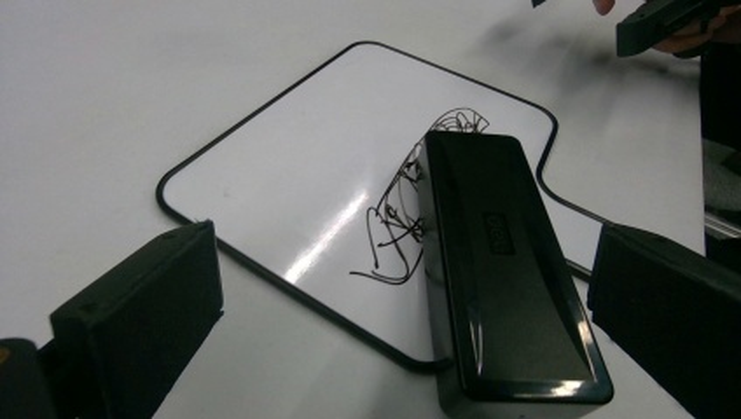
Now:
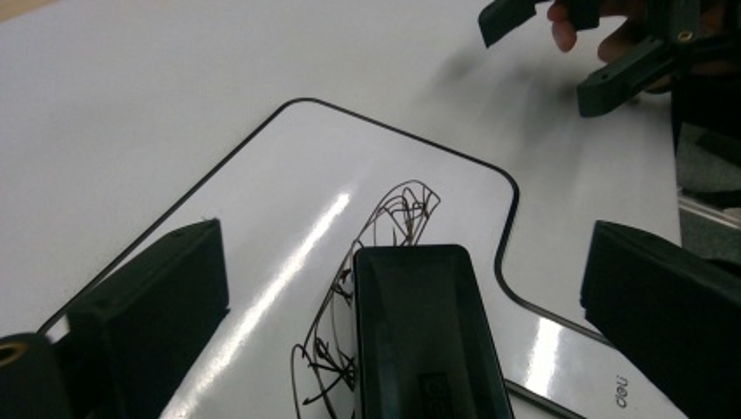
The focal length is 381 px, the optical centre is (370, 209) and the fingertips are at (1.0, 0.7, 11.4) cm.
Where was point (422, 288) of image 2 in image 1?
[482, 160]
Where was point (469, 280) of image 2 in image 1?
[521, 159]
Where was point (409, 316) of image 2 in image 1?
[473, 176]
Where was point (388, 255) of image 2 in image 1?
[455, 137]
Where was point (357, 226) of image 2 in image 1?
[418, 134]
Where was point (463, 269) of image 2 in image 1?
[516, 151]
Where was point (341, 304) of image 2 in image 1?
[407, 185]
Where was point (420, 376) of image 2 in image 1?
[483, 213]
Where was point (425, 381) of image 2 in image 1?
[487, 217]
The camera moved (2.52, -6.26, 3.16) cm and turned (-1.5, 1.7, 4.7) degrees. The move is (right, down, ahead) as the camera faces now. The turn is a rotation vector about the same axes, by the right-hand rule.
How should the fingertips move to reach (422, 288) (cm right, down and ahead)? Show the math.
In image 1: (482, 160)
Lens distortion: small
Corrected for the turn = (482, 160) rotated by (1.5, -1.7, -4.7) degrees = (465, 142)
Parallax in y = 142 - 288 = -146 px
Pixels from centre = 142 - 209 = -67 px
Depth = (focal length * move down - pixels from centre * move ahead) / parallax = (381 * (-6.26) - (-67) * 3.16) / (-146) = (-2385.06 - (-211.72)) / (-146) = -2173.34 / (-146) = 14.9 cm
Right of the camera = (x - centre x) * depth / focal length = (422 - 370) * 14.9 / 381 = 2.0 cm
Down from the camera = (y - centre y) * depth / focal length = (288 - 209) * 14.9 / 381 = 3.1 cm
From the fingertips = (right, down, depth) - fingertips = (2.0, 3.1, 14.9) - (1.0, 0.7, 11.4) = (1.0, 2.4, 3.5) cm
Would the fingertips close on that exact spot? no
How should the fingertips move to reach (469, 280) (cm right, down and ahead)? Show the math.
In image 1: (521, 159)
Lens distortion: small
Corrected for the turn = (521, 159) rotated by (1.5, -1.7, -4.7) degrees = (504, 138)
Parallax in y = 138 - 280 = -142 px
Pixels from centre = 138 - 209 = -71 px
Depth = (focal length * move down - pixels from centre * move ahead) / parallax = (381 * (-6.26) - (-71) * 3.16) / (-142) = (-2385.06 - (-224.36)) / (-142) = -2160.7 / (-142) = 15.2 cm
Right of the camera = (x - centre x) * depth / focal length = (469 - 370) * 15.2 / 381 = 3.9 cm
Down from the camera = (y - centre y) * depth / focal length = (280 - 209) * 15.2 / 381 = 2.8 cm
From the fingertips = (right, down, depth) - fingertips = (3.9, 2.8, 15.2) - (1.0, 0.7, 11.4) = (2.9, 2.1, 3.8) cm
Would the fingertips close on that exact spot? no
